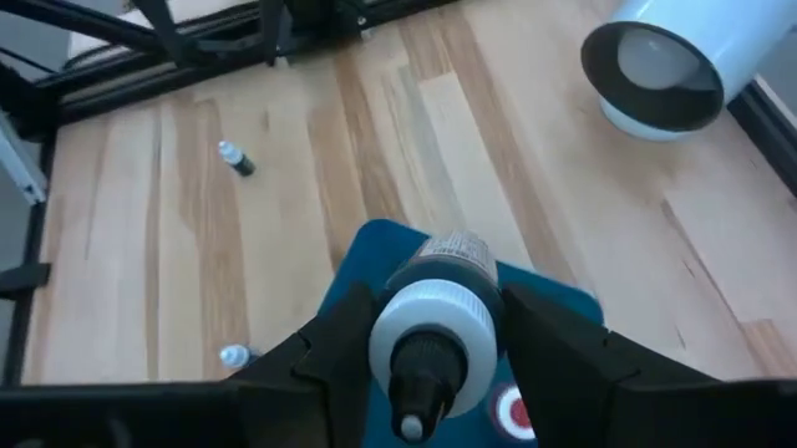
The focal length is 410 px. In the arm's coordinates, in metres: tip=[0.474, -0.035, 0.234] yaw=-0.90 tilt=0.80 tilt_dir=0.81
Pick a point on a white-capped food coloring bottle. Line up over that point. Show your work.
White-capped food coloring bottle: at (436, 326)
Spot straight below the gripper: (439, 295)
Gap right in the image ≈ 0.000 m
Gap up in the image ≈ -0.013 m
Image right, in the arm's axes = (cos(yaw), sin(yaw)) = (cos(-0.90), sin(-0.90)) = (0.622, -0.783)
Image up, in the arm's axes = (-sin(yaw), cos(yaw)) = (0.783, 0.622)
Move = gap right × image right + gap up × image up = 0.000 × (0.622, -0.783) + (-0.013) × (0.783, 0.622) = (-0.010, -0.008) m
New position = tip + move = (0.474, -0.035) + (-0.010, -0.008) = (0.464, -0.043) m
Distance to move = √((-0.010)² + (-0.008)²) = 0.013 m
Lined up already (within 0.02 m)? 0.013 < 0.02, so yes
